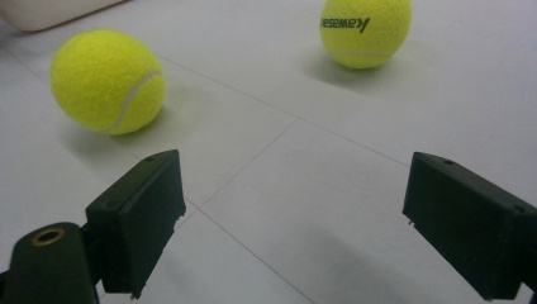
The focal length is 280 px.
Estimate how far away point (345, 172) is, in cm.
15.7
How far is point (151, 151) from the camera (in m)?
0.18
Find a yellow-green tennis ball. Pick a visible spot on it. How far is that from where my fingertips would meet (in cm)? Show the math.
Where the fingertips would meet: pixel (289, 167), depth ≈ 11.2 cm
Yellow-green tennis ball: pixel (107, 79), depth ≈ 15.5 cm
Forward = object depth − fingertip depth = 15.5 − 11.2 = 4.3 cm
Right of the fingertips ≈ -10.0 cm
Down from the fingertips ≈ -4.8 cm
Straight-line distance = √(forward² + right² + down²) = √(4.3² + (-10.0)² + (-4.8)²) = 11.9 cm
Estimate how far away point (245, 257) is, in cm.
12.7
